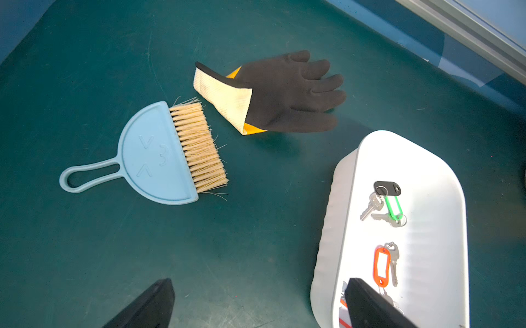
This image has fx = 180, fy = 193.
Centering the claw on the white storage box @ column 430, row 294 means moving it 8.1 inches right and 5.2 inches down.
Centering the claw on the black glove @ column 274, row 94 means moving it 0.8 inches right and 2.6 inches up.
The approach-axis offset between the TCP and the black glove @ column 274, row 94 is 8.0 inches.
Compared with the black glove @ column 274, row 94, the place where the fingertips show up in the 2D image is lower.
